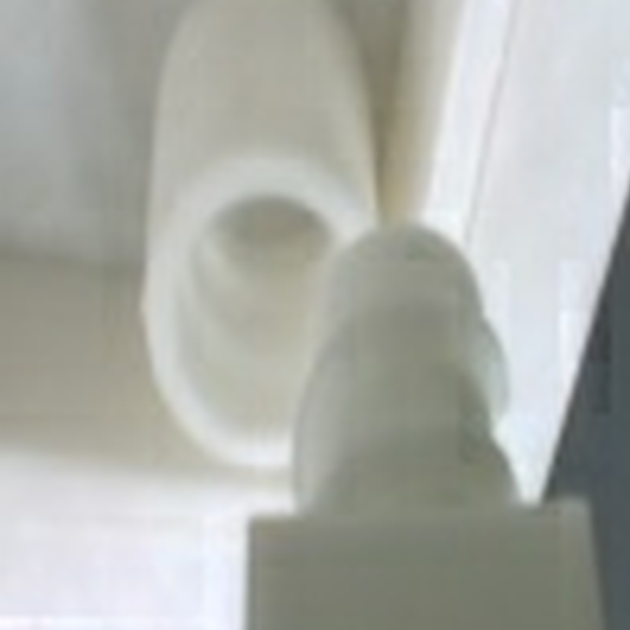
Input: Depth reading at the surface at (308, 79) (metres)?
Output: Approx. 0.141 m
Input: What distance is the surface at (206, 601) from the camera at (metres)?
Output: Approx. 0.162 m
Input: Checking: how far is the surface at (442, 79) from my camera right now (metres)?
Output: Approx. 0.127 m
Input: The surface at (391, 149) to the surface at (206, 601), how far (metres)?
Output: Approx. 0.050 m
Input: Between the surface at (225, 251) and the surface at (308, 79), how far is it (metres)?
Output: Approx. 0.028 m
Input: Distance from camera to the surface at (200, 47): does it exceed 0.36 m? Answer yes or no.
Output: No
